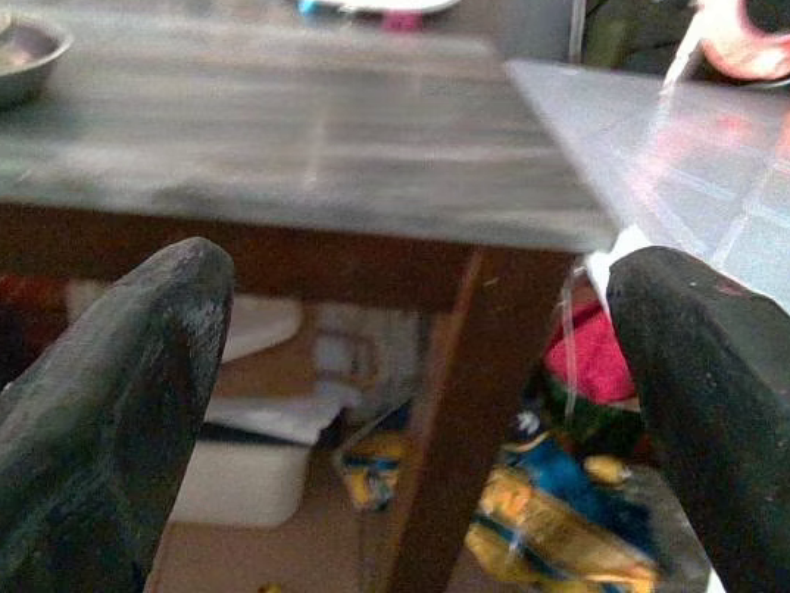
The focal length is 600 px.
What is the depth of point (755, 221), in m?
0.353
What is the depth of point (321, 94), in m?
0.437
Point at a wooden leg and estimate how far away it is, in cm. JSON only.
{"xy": [487, 346], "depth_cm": 39.9}
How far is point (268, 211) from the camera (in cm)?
30.9
